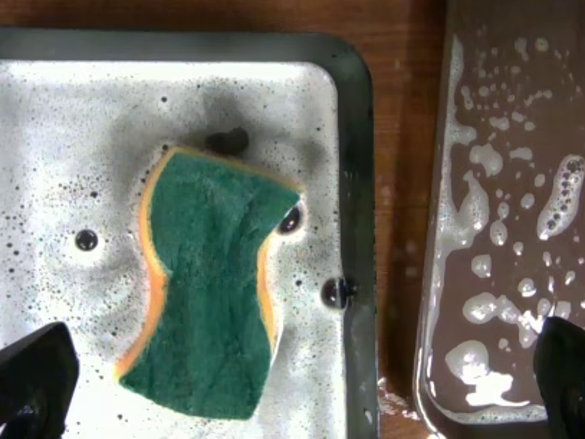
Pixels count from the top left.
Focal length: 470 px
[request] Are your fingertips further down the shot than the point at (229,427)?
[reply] no
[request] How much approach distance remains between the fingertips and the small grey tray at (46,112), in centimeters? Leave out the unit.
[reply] 14
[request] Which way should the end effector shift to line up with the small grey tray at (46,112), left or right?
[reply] left
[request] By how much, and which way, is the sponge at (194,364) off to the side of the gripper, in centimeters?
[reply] left: 5
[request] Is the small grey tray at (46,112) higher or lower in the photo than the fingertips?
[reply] higher
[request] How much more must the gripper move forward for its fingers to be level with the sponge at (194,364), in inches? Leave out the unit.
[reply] 3
